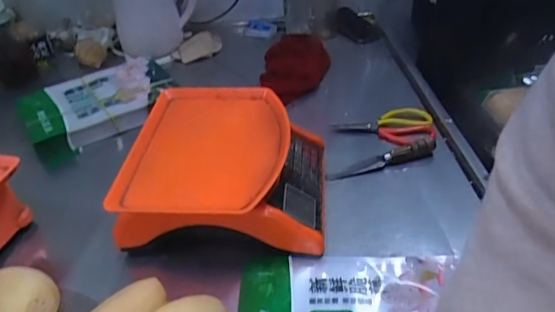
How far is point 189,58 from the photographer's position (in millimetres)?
1057

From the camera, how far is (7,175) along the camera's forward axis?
24.47 inches

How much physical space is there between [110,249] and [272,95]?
339 millimetres

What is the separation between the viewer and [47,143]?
0.812 m

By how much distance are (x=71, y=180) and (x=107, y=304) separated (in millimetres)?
405

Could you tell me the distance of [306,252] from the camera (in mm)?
610

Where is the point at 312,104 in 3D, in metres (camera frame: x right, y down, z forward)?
(0.079, -0.117, 1.015)

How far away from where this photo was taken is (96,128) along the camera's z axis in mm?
848

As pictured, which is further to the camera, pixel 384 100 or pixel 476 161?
pixel 384 100

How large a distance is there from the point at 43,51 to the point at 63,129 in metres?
0.368

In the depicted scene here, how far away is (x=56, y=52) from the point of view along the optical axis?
113.8 cm

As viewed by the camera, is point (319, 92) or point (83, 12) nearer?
point (319, 92)

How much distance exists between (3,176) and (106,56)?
0.551 meters

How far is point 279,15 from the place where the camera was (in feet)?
3.622

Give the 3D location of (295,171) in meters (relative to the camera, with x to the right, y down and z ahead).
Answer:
(0.027, 0.023, 0.675)

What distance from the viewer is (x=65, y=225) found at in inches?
28.45

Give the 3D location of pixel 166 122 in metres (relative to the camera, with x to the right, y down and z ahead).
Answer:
(-0.169, -0.051, 0.684)

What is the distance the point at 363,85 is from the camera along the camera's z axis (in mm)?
1013

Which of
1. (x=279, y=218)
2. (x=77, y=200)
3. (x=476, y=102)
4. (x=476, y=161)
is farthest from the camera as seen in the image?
(x=476, y=102)

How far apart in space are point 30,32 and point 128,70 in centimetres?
28.8

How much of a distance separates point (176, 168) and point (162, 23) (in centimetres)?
56.7

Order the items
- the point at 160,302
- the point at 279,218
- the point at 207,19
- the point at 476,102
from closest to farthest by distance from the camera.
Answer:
the point at 160,302
the point at 279,218
the point at 476,102
the point at 207,19

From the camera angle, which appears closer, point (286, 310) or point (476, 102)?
point (286, 310)
